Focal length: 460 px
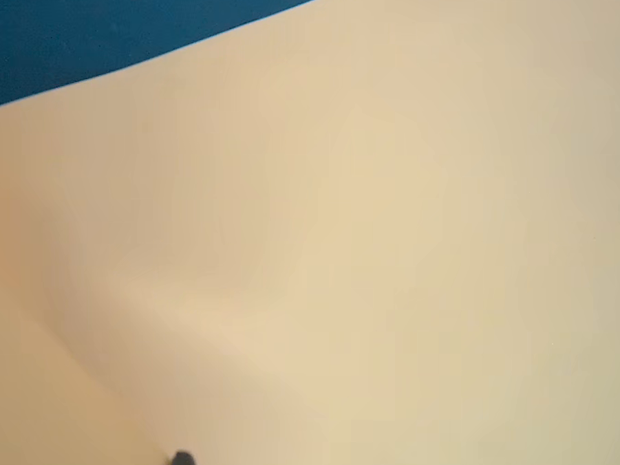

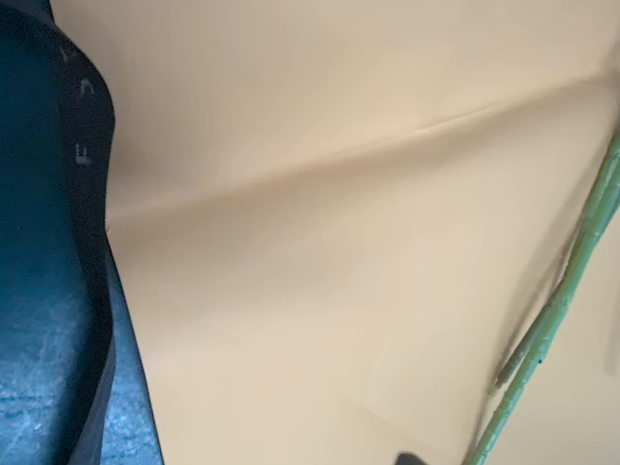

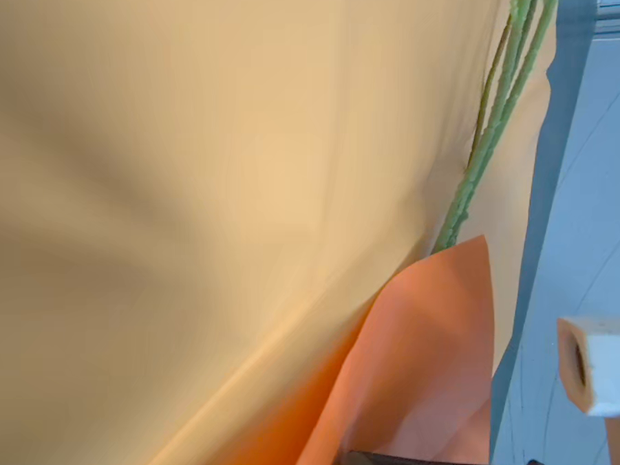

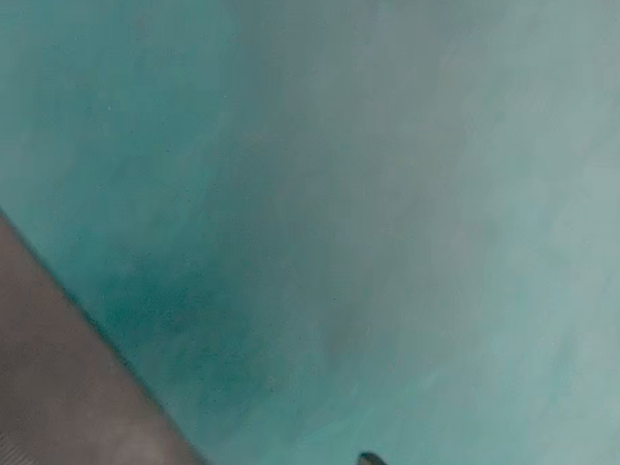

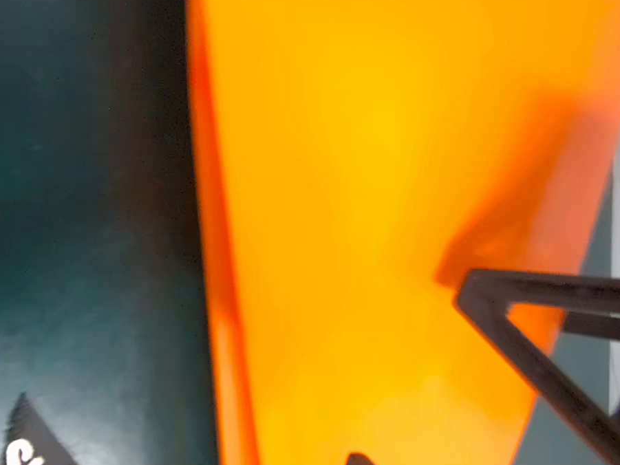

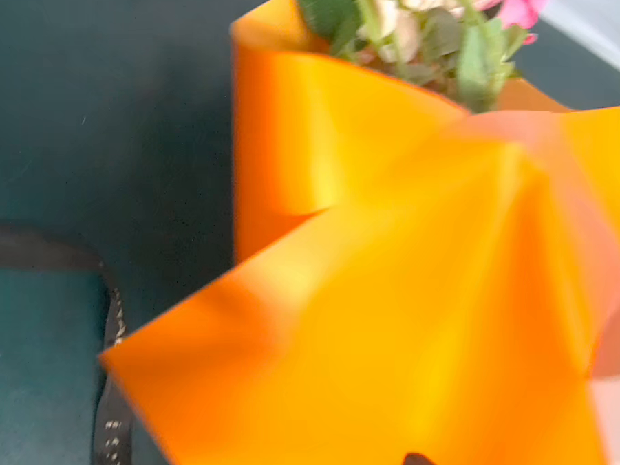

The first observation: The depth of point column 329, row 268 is seventeen centimetres.
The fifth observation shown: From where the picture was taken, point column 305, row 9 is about thirteen centimetres away.
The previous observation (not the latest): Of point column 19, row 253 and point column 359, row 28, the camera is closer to point column 19, row 253.
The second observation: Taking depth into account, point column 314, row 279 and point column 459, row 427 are eleven centimetres apart.
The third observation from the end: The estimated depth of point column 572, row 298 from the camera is fifteen centimetres.
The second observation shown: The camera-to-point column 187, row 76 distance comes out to fifteen centimetres.
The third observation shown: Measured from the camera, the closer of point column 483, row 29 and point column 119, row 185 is point column 119, row 185.
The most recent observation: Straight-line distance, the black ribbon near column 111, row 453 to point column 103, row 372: four centimetres.
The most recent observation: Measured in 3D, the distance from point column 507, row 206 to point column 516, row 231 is one centimetre.
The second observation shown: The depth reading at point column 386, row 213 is twenty centimetres.
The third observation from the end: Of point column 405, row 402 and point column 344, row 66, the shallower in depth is point column 344, row 66.
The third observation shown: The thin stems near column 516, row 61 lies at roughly thirty centimetres from the camera.
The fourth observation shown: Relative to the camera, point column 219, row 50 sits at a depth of nine centimetres.
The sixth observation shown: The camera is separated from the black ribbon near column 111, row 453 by twenty-five centimetres.
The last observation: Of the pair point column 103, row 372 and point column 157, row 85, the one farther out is point column 157, row 85.
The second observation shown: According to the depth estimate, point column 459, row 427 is twenty-five centimetres from the camera.
